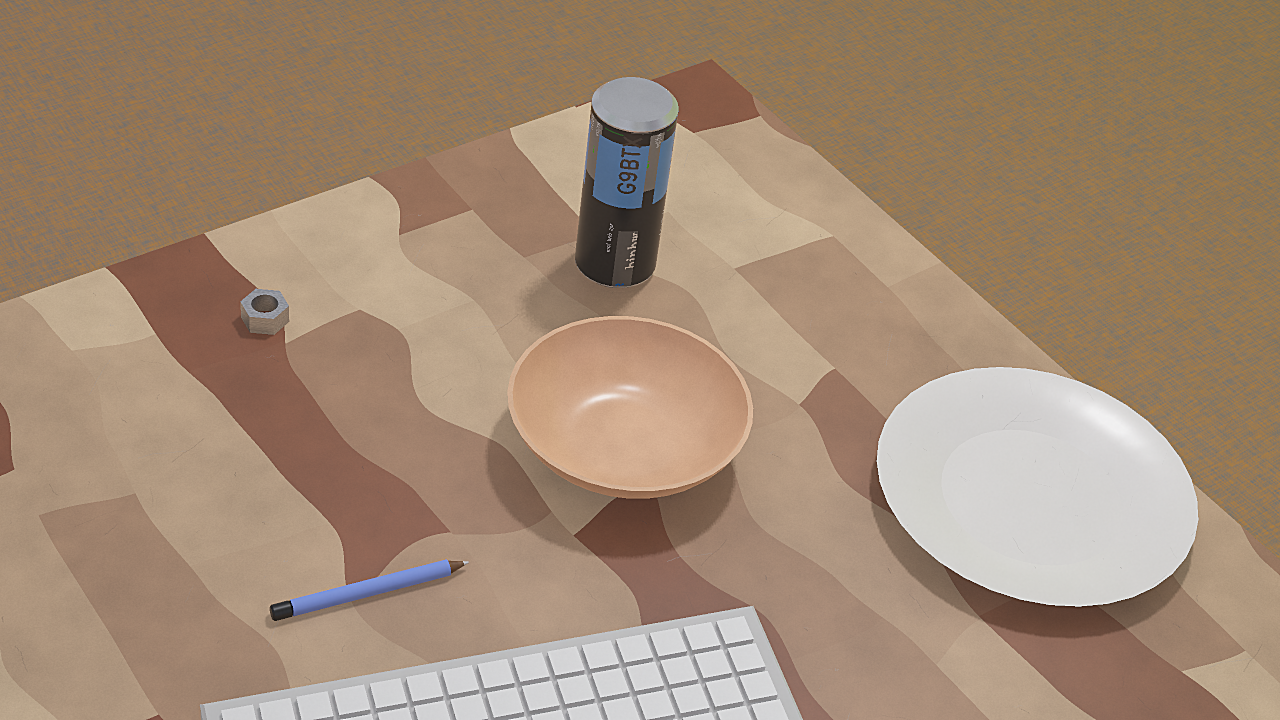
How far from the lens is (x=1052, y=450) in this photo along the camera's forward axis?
1.27 metres

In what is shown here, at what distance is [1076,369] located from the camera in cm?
265.1

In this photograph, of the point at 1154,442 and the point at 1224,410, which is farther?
the point at 1224,410

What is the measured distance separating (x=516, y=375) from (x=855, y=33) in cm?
203.1

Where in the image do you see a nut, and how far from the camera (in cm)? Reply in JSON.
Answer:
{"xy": [264, 303], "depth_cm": 128.4}

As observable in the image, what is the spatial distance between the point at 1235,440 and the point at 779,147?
131.8cm

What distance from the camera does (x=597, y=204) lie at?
129.2cm

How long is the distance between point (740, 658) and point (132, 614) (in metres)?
0.33

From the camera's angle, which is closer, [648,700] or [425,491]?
[648,700]

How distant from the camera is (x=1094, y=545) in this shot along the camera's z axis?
1212mm

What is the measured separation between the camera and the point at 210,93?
2875 millimetres

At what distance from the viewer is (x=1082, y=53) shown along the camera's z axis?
3.17 meters

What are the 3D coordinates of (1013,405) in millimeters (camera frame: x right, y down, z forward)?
(230, 28, 1282)

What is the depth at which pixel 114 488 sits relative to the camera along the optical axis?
3.843ft

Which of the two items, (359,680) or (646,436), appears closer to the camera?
(359,680)

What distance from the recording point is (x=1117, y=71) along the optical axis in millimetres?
3144

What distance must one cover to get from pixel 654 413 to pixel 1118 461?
28.2 cm

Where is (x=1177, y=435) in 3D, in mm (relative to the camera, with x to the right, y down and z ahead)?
(667, 94, 2582)

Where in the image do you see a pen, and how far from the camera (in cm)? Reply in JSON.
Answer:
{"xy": [364, 589], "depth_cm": 112.7}
